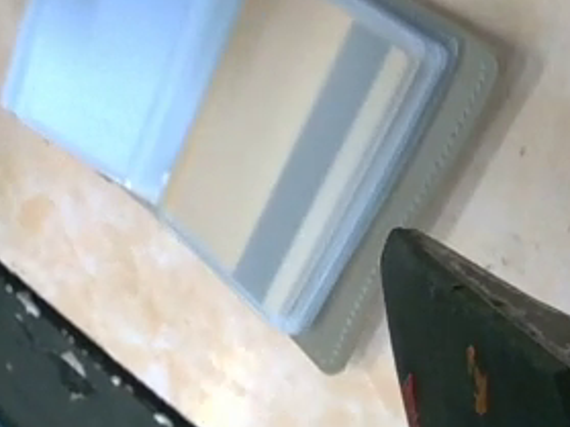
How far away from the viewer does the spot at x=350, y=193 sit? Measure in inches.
approx. 9.3 in
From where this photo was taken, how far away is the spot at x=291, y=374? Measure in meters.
approx. 0.279 m
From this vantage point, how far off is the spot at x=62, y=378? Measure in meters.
approx. 0.342 m
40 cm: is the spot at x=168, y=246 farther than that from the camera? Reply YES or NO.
NO
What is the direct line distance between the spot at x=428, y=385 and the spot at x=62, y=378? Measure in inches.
approx. 9.5 in
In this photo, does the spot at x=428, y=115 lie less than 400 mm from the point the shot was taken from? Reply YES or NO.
YES
